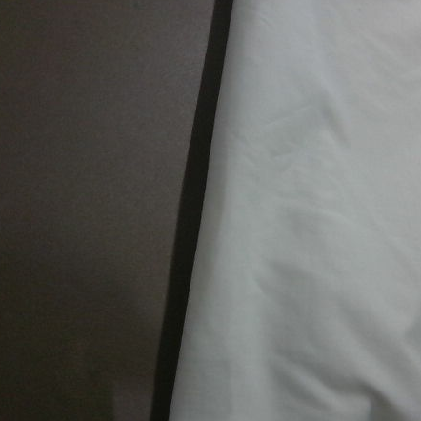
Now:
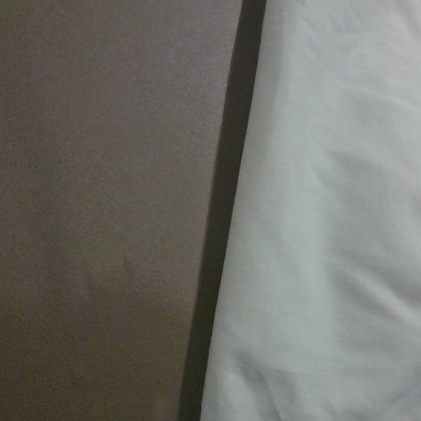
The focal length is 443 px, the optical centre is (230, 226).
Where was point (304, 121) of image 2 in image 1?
[246, 240]
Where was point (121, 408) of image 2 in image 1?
out of view
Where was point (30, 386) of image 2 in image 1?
out of view
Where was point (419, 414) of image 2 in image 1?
out of view
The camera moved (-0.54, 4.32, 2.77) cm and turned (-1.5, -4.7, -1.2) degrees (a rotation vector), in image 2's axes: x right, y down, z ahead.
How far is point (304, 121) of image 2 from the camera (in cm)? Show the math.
In image 1: (246, 240)
Lens distortion: small
With the camera's turn undone = (246, 240) rotated by (1.5, 4.7, 1.2) degrees = (282, 229)
Disparity in y = 229 - 121 = 108 px
Pixels from centre = 229 - 226 = 3 px
Depth = (focal length * move down - pixels from centre * move ahead) / disparity = (443 * 4.32 - 3 * 2.77) / 108 = (1913.76 - 8.31) / 108 = 1905.45 / 108 = 17.6 cm
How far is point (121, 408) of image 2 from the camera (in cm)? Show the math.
In image 1: out of view, so can't triangulate
Depth by eye: about 14.3 cm
